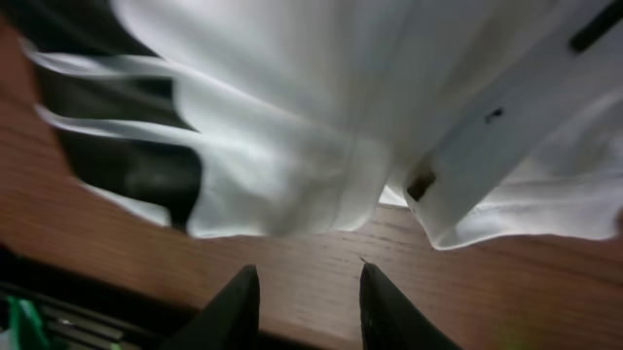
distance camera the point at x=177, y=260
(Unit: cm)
20.2cm
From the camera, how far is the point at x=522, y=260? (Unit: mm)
137mm
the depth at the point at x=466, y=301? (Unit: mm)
155mm
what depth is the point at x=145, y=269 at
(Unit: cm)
21.7cm
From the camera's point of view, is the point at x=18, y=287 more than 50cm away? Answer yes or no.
no
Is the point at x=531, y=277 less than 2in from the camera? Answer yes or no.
no
